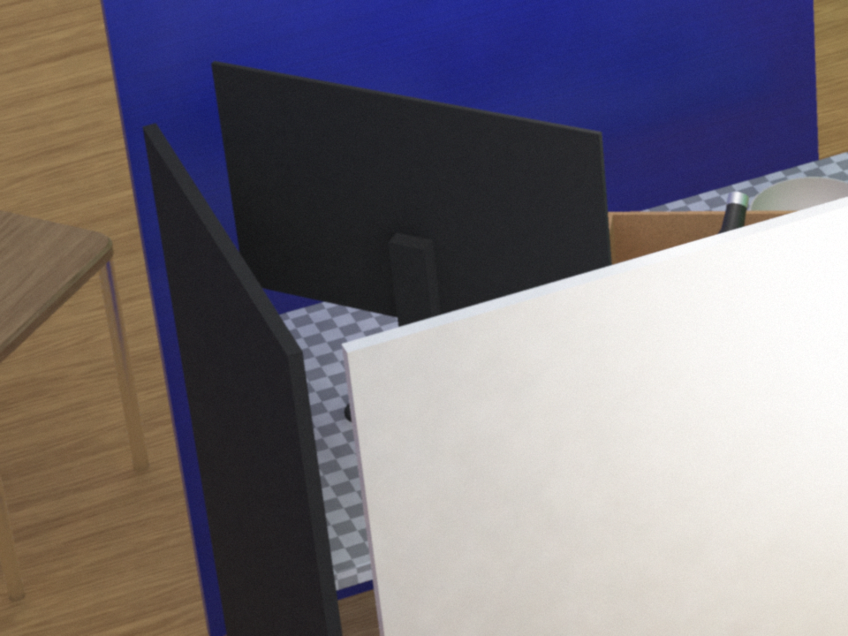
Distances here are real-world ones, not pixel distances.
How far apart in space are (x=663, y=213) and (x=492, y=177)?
0.482 m

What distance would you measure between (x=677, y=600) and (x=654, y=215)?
771mm

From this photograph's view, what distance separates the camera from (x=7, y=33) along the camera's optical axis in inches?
276.65

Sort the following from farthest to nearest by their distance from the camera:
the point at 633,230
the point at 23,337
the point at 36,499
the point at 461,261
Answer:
1. the point at 36,499
2. the point at 23,337
3. the point at 633,230
4. the point at 461,261

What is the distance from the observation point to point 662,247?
4762 millimetres

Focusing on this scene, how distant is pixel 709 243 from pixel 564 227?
1.477 ft

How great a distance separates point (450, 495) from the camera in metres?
3.931

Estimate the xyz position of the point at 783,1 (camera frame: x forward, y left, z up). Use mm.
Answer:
(5035, -548, 483)

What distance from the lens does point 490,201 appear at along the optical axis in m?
4.349

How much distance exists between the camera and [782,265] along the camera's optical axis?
154.97 inches

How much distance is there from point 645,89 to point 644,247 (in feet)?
1.176

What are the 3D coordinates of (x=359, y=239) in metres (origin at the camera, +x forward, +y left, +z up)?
(4.498, 0.087, 0.107)

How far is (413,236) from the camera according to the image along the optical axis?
14.591 ft

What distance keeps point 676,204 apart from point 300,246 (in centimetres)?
69.4

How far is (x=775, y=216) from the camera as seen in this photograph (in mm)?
4707

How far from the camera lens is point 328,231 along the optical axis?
4519 mm

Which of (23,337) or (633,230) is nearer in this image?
(633,230)

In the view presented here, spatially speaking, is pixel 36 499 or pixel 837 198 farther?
pixel 36 499

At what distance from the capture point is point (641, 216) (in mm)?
4737

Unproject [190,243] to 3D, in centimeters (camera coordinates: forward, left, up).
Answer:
(450.0, 31.9, 10.2)

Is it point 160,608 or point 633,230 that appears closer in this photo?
point 633,230

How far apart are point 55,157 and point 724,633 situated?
8.908 feet

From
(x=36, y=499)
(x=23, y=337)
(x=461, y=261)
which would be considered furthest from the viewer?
(x=36, y=499)
